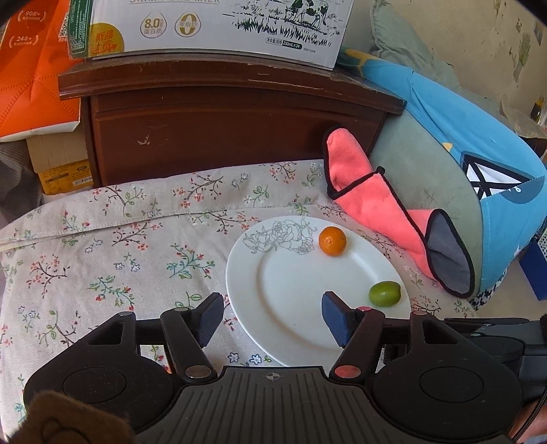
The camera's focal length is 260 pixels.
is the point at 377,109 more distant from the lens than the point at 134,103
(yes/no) yes
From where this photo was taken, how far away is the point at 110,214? 24.7 centimeters
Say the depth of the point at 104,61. 17.8 centimeters
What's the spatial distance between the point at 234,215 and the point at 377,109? 29.1 centimeters
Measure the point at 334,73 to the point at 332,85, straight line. 7.1 centimeters
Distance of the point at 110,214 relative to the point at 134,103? 12.6 centimeters
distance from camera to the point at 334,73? 32.5 centimeters
